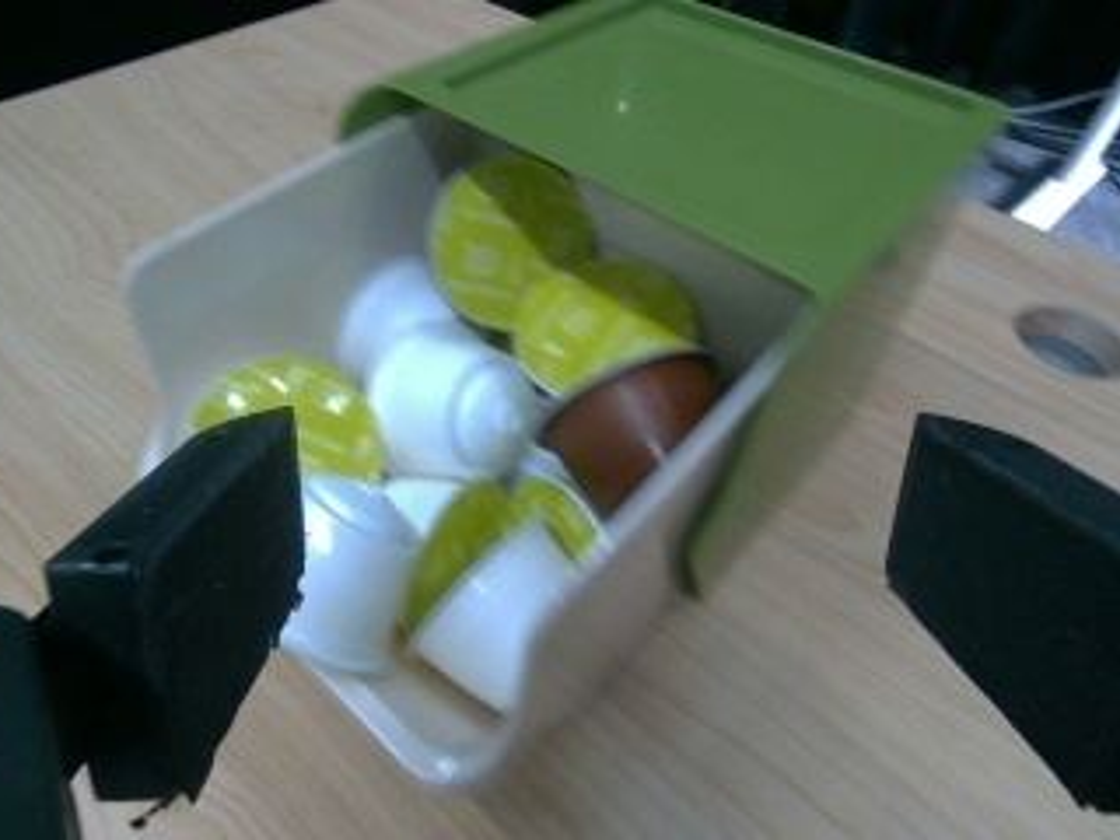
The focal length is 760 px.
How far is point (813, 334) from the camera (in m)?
0.16
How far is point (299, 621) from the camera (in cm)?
17.1
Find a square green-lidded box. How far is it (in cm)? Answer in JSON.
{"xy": [754, 148], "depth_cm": 20.2}
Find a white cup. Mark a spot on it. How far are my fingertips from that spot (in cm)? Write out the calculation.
Where the fingertips would meet: pixel (580, 463), depth ~ 11.2 cm
White cup: pixel (358, 533), depth ~ 17.6 cm
Forward = object depth - fingertip depth = 17.6 - 11.2 = 6.4 cm
Right of the fingertips ~ -4.6 cm
Down from the fingertips ~ 2.0 cm
Straight-line distance = sqrt(forward**2 + right**2 + down**2) = sqrt(6.4**2 + (-4.6)**2 + 2.0**2) = 8.1 cm
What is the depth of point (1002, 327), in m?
0.35
